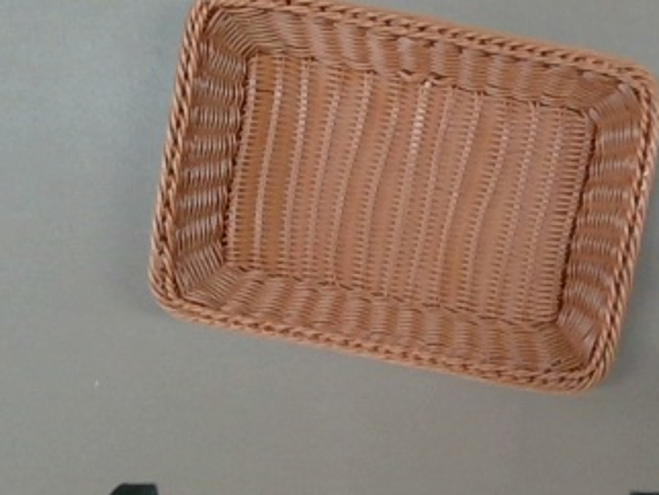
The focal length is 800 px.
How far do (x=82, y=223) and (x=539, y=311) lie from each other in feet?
1.214

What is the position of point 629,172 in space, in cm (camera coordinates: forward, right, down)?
(54.5, 21.4, -5.4)

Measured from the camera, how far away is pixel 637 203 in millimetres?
537

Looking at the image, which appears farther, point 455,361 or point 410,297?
point 410,297

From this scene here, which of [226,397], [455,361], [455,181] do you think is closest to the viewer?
[455,361]

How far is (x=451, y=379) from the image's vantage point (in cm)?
63.4

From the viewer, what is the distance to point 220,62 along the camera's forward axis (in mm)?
605

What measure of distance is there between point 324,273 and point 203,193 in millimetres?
111

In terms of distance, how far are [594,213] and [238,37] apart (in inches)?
11.80

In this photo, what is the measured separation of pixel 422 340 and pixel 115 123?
0.970 feet

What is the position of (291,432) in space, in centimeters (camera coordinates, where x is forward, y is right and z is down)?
(65.7, -2.9, 15.0)

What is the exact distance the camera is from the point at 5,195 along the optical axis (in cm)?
67.1

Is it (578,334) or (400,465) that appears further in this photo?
(400,465)

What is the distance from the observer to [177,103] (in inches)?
22.91

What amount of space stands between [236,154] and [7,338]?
241 millimetres

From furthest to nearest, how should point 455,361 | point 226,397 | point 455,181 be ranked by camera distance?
point 226,397 → point 455,181 → point 455,361

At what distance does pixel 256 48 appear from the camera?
0.620 m

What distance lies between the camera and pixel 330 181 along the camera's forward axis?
0.630 metres

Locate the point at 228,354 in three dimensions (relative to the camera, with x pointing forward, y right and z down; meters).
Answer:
(0.658, -0.079, 0.086)

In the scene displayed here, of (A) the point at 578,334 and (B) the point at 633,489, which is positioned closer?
(A) the point at 578,334

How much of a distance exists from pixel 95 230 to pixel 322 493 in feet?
0.921

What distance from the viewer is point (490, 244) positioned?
24.24 inches

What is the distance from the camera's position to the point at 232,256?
2.124ft
